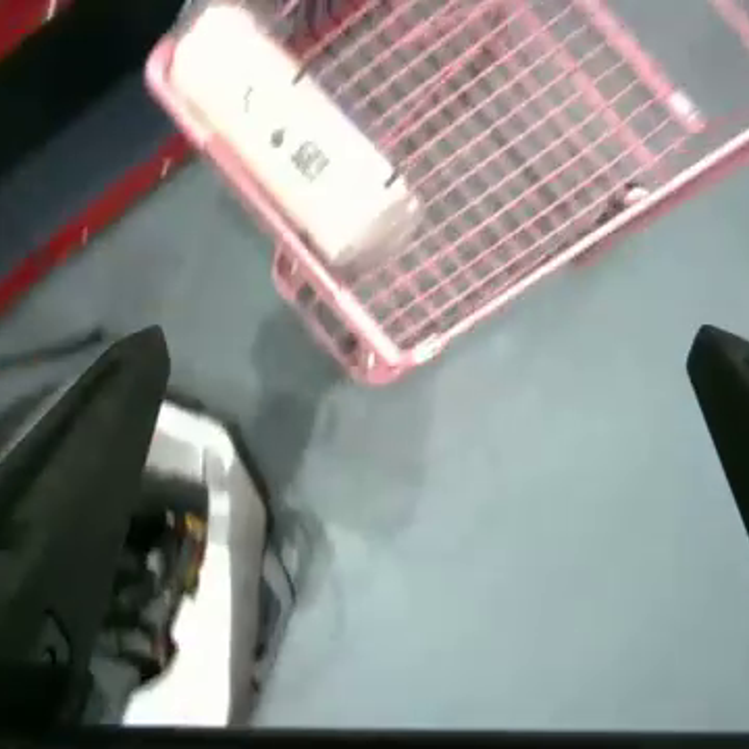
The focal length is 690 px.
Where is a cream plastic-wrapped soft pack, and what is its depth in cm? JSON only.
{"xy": [317, 165], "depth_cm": 48.2}
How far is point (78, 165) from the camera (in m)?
1.125
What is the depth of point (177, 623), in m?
0.979
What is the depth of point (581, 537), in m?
1.190
